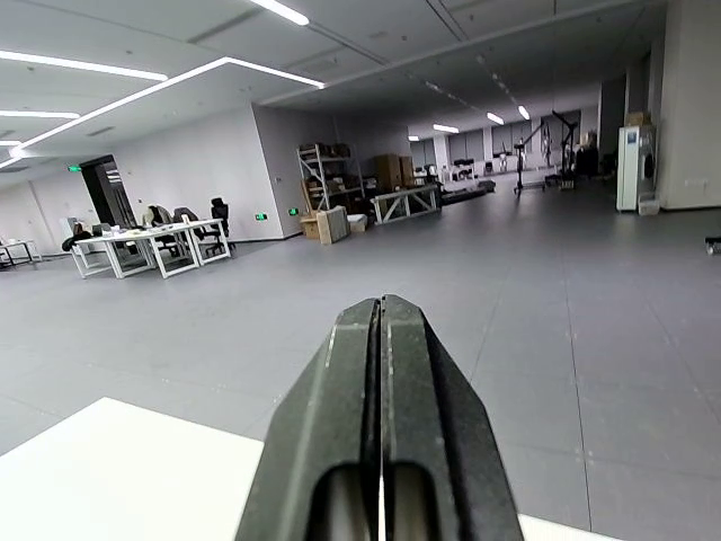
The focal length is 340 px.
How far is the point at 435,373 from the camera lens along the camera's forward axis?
0.06 m

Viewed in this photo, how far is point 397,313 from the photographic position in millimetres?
80
